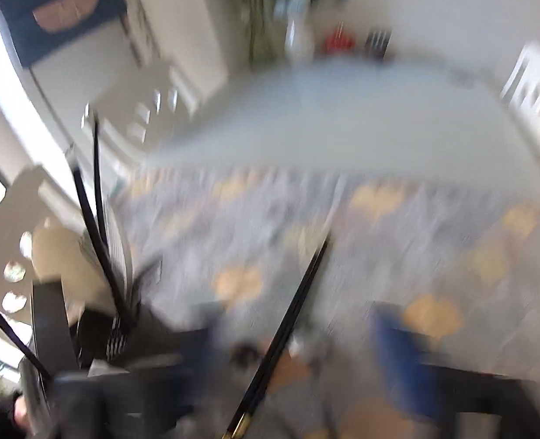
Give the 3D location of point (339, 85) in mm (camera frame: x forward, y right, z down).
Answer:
(564, 157, -318)

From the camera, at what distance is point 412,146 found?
36.5cm

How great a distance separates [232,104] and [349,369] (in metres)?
0.608

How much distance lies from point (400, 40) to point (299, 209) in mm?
759

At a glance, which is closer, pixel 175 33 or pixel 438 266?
pixel 438 266

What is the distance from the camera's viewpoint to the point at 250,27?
721 mm

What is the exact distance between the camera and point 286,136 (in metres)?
0.451

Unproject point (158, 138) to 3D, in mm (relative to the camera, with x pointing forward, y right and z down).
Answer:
(696, -319, -233)

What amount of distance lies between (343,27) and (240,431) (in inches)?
38.64

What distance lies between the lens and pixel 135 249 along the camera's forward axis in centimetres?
35.5

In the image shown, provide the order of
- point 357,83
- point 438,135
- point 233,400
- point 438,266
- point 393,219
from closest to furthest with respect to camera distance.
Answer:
point 233,400, point 438,266, point 393,219, point 438,135, point 357,83

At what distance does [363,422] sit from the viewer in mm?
162

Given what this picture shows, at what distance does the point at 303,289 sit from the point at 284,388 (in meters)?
0.096

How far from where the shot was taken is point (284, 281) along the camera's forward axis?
267 millimetres

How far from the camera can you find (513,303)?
0.577 feet

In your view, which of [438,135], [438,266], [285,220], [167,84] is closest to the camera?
[438,266]

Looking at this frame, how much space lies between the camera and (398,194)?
0.299 metres

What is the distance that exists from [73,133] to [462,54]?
1434 millimetres

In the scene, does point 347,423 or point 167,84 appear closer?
point 347,423

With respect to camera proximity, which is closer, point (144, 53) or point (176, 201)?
point (176, 201)

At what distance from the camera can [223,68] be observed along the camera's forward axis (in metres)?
0.782

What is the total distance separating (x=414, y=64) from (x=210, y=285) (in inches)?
30.71

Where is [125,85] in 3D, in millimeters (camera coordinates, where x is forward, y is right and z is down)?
(589, -397, -366)
